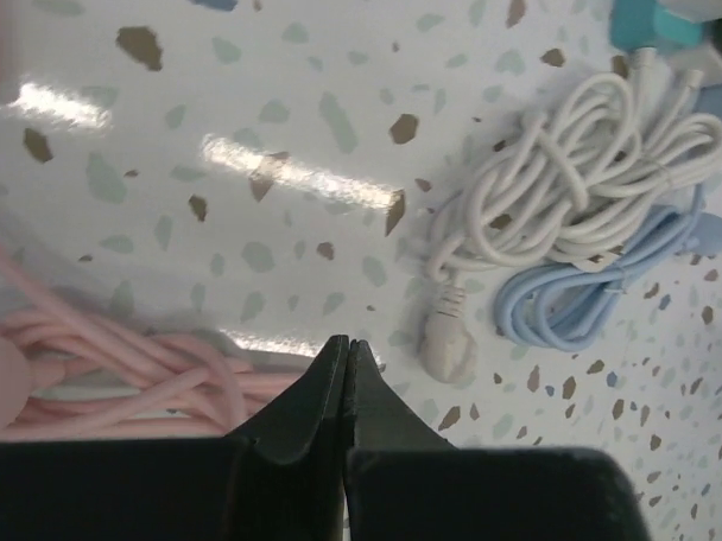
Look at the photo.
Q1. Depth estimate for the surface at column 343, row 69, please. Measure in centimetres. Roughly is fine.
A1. 23

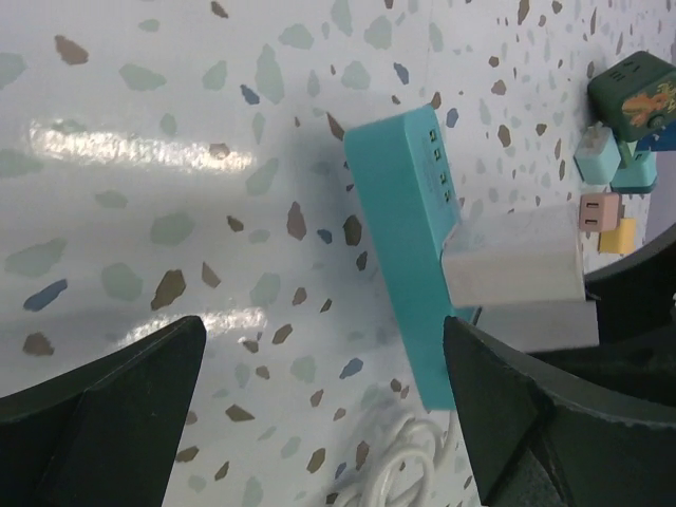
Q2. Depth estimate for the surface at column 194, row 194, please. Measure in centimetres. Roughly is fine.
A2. 19

